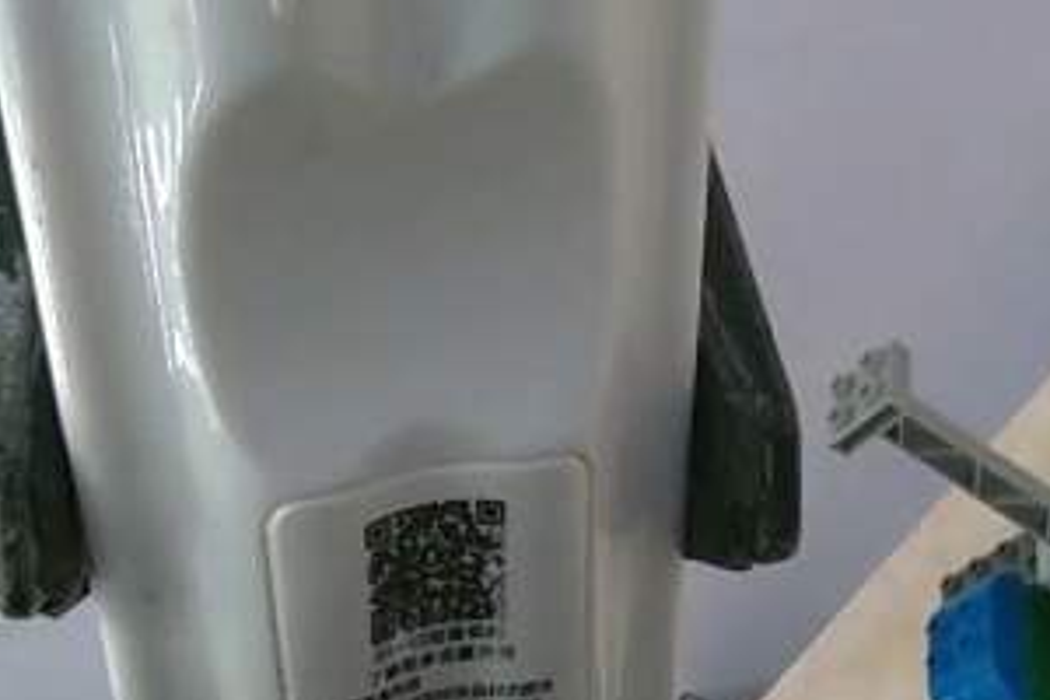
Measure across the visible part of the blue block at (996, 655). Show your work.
Physical size ≈ 4.3 cm
Edges: (930, 672), (1042, 644)
Apparent size = √((1042 - 930)² + (672 - 644)²) = 115 px
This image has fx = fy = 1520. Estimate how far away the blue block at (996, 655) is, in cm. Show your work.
Distance = focal length · physical size / apparent size = 1520 · 4.3 / 115 = 56.8 cm
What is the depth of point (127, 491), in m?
0.108
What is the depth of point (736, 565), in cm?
11.9
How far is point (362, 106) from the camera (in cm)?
9.4
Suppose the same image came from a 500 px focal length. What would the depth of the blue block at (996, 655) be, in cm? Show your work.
Distance = focal length · physical size / apparent size = 500 · 4.3 / 115 = 18.7 cm
